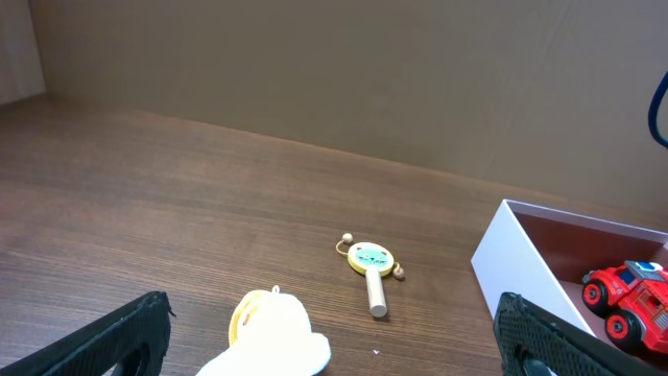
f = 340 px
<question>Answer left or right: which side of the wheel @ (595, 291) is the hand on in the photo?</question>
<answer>Left.</answer>
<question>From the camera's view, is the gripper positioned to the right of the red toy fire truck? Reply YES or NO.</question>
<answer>NO.</answer>
